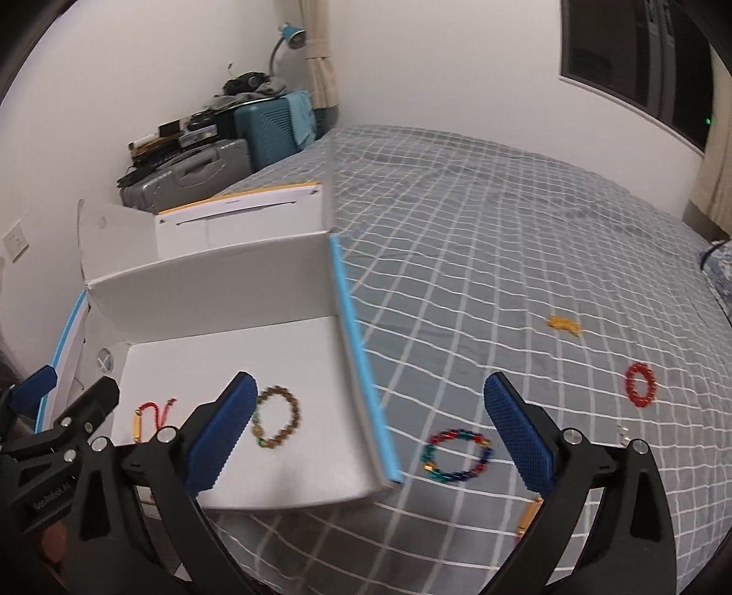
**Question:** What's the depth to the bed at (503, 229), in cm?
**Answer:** Depth: 56.7cm.

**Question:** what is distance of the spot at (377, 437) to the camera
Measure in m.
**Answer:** 0.139m.

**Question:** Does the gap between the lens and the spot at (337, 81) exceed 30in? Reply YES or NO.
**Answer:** YES.

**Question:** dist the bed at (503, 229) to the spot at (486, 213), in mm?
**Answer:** I'd say 82mm.

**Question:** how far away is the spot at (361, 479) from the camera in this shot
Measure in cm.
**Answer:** The camera is 21.3cm from the spot at (361, 479).

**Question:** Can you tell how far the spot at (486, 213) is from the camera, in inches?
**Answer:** Maybe 24.7in.

